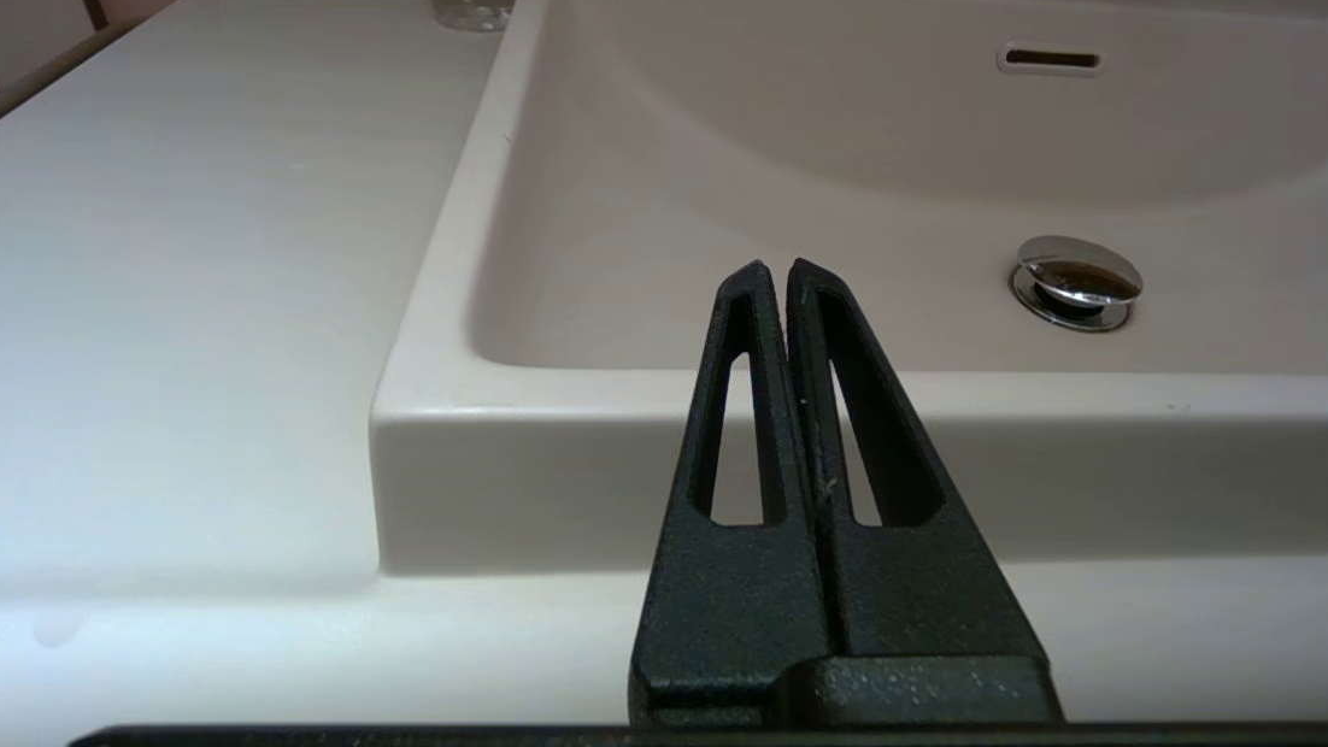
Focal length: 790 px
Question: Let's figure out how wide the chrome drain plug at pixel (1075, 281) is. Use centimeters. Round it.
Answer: ~6 cm

